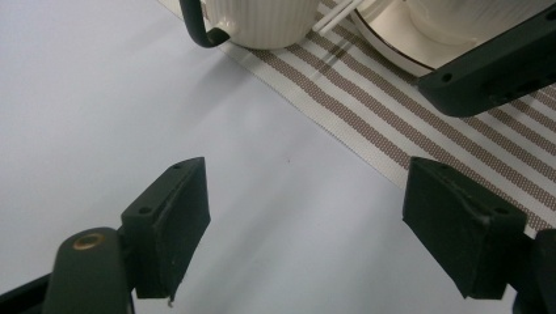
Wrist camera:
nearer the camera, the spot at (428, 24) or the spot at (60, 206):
spot at (60, 206)
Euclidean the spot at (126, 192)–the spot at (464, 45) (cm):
28
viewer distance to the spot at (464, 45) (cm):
24
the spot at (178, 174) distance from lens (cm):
8
